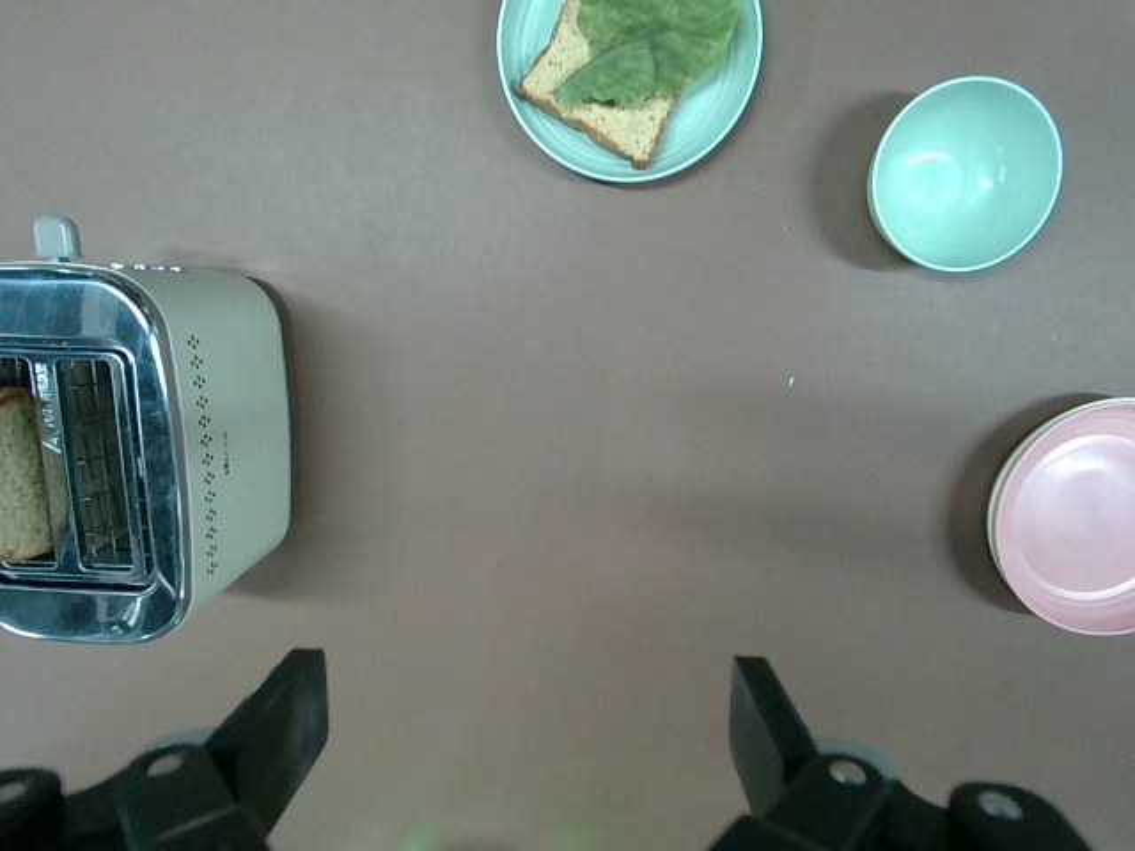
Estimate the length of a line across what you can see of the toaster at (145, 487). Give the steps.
Actual span ≈ 25.2 cm
Edge pixels: (145, 265), (145, 639)
Span in the image = 639 - 265 = 374 px
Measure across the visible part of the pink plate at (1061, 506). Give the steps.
Actual span ≈ 18.1 cm
Edge pixels: (1061, 415), (1061, 626)
Span in the image = 626 - 415 = 211 px
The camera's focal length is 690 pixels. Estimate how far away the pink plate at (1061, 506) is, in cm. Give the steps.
Distance = focal length * actual span / span in the image = 690 * 18.1 / 211 = 59.2 cm
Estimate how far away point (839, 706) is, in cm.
63.6
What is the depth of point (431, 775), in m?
0.669
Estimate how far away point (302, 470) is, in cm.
61.0
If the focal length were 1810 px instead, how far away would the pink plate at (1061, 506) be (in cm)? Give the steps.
Distance = focal length * actual span / span in the image = 1810 * 18.1 / 211 = 155.3 cm
